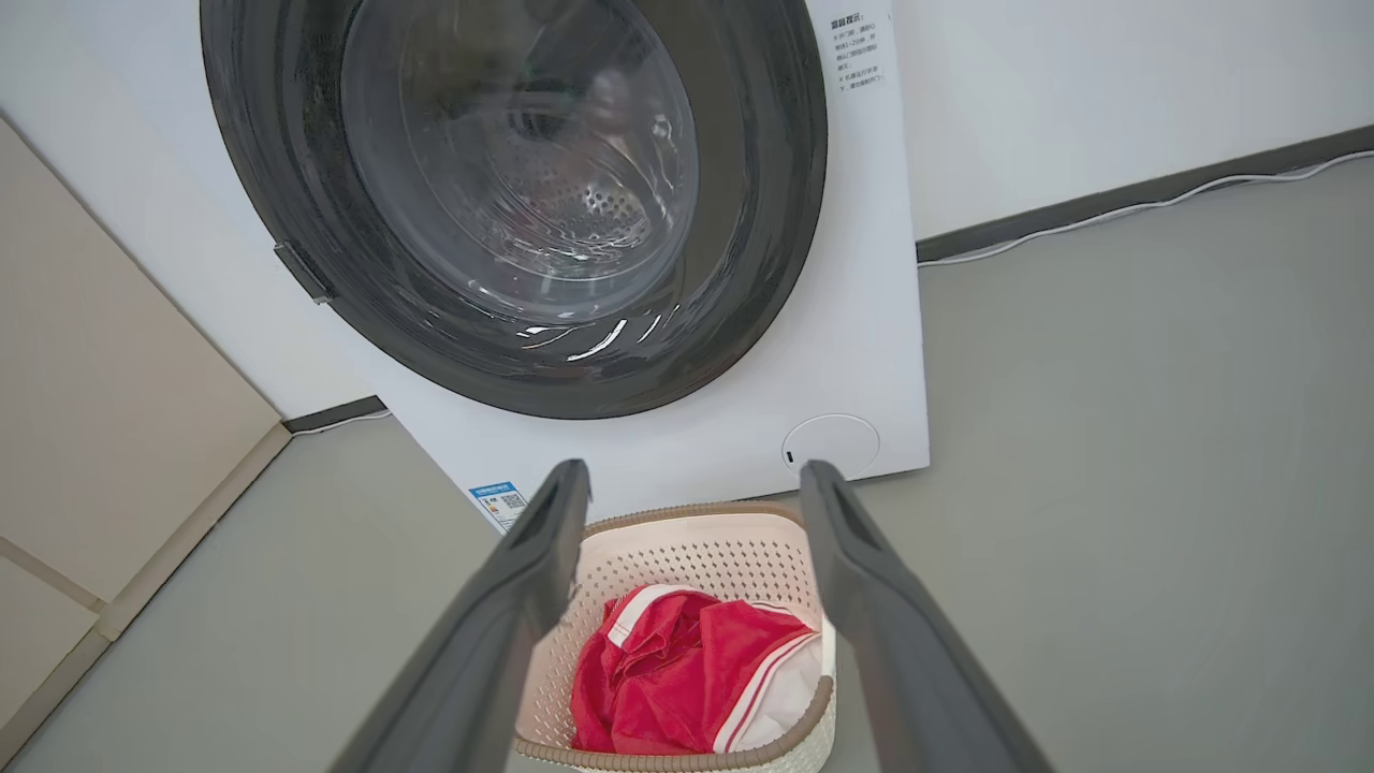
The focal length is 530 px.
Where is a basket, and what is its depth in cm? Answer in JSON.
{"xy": [727, 549], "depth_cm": 55.9}
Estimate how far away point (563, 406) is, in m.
0.594
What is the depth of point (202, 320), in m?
1.324
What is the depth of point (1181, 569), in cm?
47.6
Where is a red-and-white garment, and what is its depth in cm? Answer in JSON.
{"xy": [699, 664], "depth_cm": 48.7}
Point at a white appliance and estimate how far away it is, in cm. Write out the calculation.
Pixel: (580, 194)
Endpoints: (290, 268), (911, 227)
Apparent size = √((911 − 290)² + (268 − 227)²) = 622 px
Actual size ≈ 59.3 cm
Depth = focal length × actual size ÷ apparent size = 530 × 59.3 ÷ 622 = 50.5 cm
